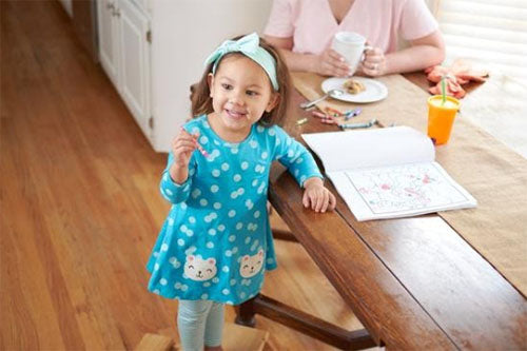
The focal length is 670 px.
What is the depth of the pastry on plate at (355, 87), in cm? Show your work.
Opposite edges: (343, 86), (364, 87)
Actual span ≈ 5.9 cm
Span in pixels = √((364 − 343)² + (87 − 86)²) = 21 px
Distance = focal length × actual span / span in pixels = 670 × 5.9 / 21 = 188.2 cm
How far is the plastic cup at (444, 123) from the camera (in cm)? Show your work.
Opposite edges: (441, 95), (440, 145)
Actual span ≈ 12.3 cm
Span in pixels = √((441 − 440)² + (145 − 95)²) = 50 px
Distance = focal length × actual span / span in pixels = 670 × 12.3 / 50 = 164.8 cm
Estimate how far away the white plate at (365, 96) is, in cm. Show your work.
Opposite edges: (321, 90), (388, 90)
Actual span ≈ 18.9 cm
Span in pixels = 388 − 321 = 67 px
Distance = focal length × actual span / span in pixels = 670 × 18.9 / 67 = 189.0 cm
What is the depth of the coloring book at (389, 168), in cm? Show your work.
Opposite edges: (302, 135), (476, 205)
Actual span ≈ 41.7 cm
Span in pixels = √((476 − 302)² + (205 − 135)²) = 188 px
Distance = focal length × actual span / span in pixels = 670 × 41.7 / 188 = 148.6 cm
